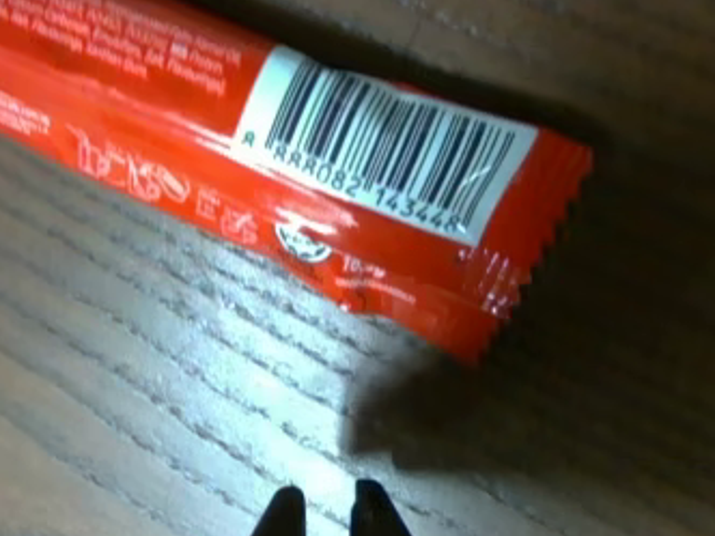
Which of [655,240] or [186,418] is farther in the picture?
[186,418]

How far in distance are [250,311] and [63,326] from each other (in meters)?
0.034

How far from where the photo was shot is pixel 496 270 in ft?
0.278

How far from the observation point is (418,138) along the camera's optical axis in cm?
8.2

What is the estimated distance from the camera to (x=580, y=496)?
0.323 ft

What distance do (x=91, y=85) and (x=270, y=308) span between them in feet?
0.128

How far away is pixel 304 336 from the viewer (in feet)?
0.336

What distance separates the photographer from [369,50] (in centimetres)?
9.1

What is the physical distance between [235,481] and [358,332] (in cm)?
3.4

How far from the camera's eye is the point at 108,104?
0.287 ft

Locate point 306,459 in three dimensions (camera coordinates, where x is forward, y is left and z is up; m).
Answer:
(0.107, 0.008, -0.030)

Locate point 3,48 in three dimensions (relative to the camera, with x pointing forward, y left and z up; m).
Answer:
(0.089, 0.046, 0.029)

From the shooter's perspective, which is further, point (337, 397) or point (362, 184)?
point (337, 397)

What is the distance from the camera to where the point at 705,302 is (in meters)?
0.089

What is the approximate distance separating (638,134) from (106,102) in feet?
0.215

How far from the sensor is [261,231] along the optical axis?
0.090m

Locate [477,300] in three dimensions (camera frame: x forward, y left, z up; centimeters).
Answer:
(8.7, -1.5, -0.4)

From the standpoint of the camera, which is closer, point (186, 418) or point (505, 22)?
point (505, 22)

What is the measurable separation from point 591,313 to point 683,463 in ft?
0.079

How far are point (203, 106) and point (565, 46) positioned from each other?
44 millimetres

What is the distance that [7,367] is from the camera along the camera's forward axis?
117mm
